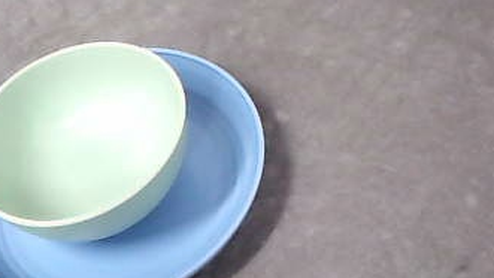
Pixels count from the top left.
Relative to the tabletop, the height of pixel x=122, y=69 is 4.5 centimeters.
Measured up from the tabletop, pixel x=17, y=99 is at 4.7 centimeters.
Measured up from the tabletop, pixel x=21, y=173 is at 2.3 centimeters.
